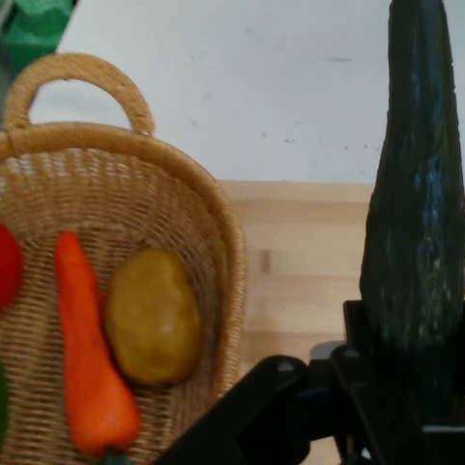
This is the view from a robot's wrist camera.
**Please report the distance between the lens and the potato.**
36.3 cm

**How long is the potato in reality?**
8.8 cm

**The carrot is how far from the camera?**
36.6 cm

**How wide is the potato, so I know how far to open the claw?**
5.9 cm

